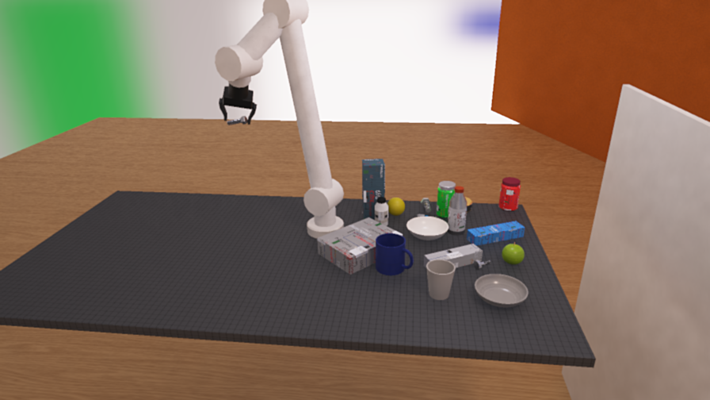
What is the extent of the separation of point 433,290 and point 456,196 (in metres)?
0.41

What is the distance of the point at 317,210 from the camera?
5.106 ft

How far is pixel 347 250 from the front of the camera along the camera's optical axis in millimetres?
1406

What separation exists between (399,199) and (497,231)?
36.3 cm

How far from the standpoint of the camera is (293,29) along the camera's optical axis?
4.519 ft

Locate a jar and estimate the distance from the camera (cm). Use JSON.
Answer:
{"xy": [509, 194], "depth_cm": 172.9}

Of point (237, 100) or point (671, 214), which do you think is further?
point (237, 100)

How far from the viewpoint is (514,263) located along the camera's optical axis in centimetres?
140.8

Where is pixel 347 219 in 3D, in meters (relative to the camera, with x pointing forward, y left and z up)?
(1.722, 0.027, -0.070)

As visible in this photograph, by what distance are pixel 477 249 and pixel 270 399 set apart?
1.17 metres

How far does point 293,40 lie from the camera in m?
1.39

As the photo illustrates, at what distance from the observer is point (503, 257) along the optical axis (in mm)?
1421

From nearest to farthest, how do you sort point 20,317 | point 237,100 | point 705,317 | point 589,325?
point 705,317
point 20,317
point 237,100
point 589,325

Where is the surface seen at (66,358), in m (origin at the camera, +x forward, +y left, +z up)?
(2.265, 1.379, -0.755)

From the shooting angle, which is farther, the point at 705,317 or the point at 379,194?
the point at 379,194

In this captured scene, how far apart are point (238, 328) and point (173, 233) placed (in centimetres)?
60.9

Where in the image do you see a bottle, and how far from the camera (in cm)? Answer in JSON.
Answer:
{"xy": [381, 211], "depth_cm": 164.0}

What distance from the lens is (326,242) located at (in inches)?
57.15

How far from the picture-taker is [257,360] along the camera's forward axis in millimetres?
2230
